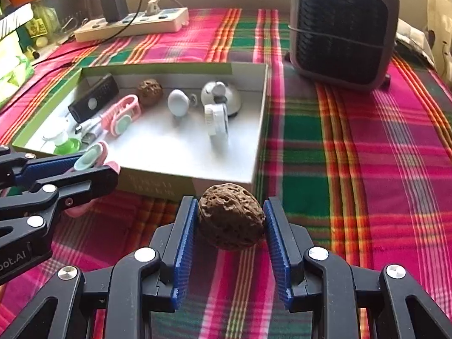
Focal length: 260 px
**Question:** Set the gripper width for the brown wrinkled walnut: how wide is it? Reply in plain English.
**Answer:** The width of the brown wrinkled walnut is 0.028 m.

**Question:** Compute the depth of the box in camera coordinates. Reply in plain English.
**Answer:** From the viewpoint of this photo, the box is 0.164 m away.

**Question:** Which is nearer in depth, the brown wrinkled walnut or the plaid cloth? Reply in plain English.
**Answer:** In this photo, of the brown wrinkled walnut and the plaid cloth, the one closer to the camera is the brown wrinkled walnut.

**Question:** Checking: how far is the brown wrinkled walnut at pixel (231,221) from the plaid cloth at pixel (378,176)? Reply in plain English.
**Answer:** The distance from the brown wrinkled walnut to the plaid cloth is 0.150 m.

